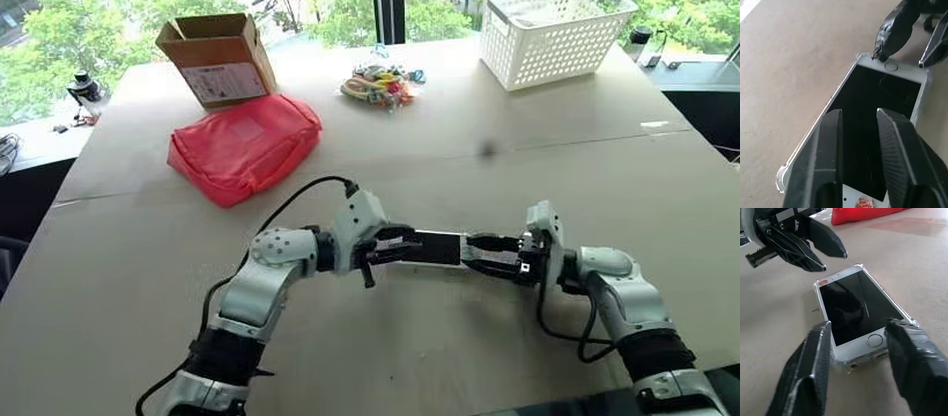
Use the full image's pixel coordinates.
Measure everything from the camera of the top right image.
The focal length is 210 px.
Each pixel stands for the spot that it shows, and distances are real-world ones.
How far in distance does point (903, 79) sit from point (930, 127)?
0.134 feet

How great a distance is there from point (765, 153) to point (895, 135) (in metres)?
0.086

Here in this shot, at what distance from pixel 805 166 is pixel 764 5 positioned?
235 mm

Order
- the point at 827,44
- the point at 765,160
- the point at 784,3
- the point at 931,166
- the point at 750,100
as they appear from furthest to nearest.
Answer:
1. the point at 784,3
2. the point at 827,44
3. the point at 750,100
4. the point at 765,160
5. the point at 931,166

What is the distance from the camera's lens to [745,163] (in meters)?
0.122

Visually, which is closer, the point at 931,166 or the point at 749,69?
the point at 931,166

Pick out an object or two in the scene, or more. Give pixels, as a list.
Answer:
- clear plastic phone case (782, 172)

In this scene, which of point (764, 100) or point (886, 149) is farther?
point (764, 100)

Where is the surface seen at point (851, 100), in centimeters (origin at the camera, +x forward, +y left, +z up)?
(15.5, -0.5, 0.3)

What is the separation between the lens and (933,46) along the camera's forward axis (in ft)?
0.462

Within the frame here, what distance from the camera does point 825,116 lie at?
0.300ft

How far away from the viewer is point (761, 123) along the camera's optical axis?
13.9 cm

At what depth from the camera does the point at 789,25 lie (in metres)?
0.212

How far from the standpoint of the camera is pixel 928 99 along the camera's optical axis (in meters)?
0.157

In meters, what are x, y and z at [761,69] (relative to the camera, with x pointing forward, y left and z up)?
(0.172, 0.068, 0.028)

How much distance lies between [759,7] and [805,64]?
117 millimetres

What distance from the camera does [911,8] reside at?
178 millimetres

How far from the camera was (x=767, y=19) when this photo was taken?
22.1 centimetres
